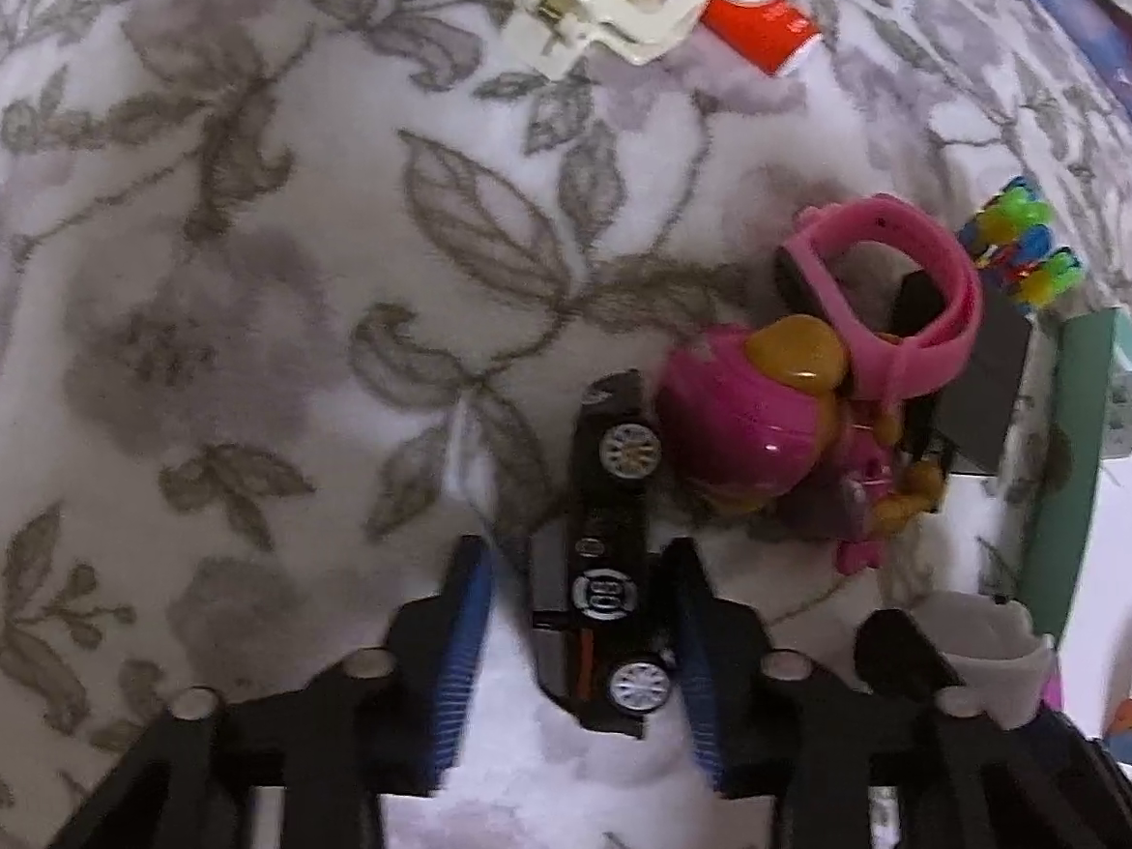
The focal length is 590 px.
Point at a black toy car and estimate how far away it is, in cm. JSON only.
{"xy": [594, 620], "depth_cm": 10.6}
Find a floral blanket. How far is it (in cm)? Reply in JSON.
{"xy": [207, 279], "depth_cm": 11.7}
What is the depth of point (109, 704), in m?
0.10
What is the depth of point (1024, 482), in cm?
17.0
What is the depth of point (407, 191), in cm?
13.1
